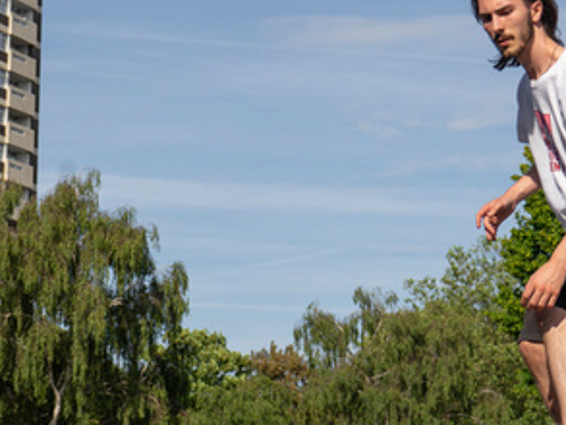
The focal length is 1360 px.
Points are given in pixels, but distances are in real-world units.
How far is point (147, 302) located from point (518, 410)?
14.0 meters

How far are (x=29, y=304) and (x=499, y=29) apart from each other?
1297 inches

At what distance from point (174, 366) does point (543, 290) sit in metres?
34.8

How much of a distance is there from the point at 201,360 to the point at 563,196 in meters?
73.5

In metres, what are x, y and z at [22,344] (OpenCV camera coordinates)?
(-7.00, 3.55, 36.53)

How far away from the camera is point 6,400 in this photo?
36.8 m

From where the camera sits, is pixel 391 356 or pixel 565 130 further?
pixel 391 356

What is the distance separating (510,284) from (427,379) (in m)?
5.95

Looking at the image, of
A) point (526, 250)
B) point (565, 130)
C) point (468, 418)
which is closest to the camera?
point (565, 130)

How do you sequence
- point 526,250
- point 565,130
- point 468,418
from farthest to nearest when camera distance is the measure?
point 468,418 → point 526,250 → point 565,130

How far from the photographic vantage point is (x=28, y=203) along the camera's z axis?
38.3m

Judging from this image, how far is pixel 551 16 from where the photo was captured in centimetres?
577

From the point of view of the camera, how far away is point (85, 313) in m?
36.9

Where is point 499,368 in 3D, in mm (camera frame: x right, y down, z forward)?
(7539, 5419, 47450)

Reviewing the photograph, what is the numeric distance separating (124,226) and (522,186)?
32.4 m

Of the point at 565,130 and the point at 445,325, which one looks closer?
the point at 565,130

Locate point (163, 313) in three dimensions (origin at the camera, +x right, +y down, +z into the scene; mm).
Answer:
(-3386, 2869, 38502)

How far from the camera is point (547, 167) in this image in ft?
18.5

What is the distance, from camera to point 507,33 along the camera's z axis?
5.67 metres

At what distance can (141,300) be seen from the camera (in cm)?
3838

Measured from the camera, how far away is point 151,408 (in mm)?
38130

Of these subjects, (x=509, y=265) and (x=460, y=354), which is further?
(x=460, y=354)

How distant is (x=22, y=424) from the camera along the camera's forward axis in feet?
123
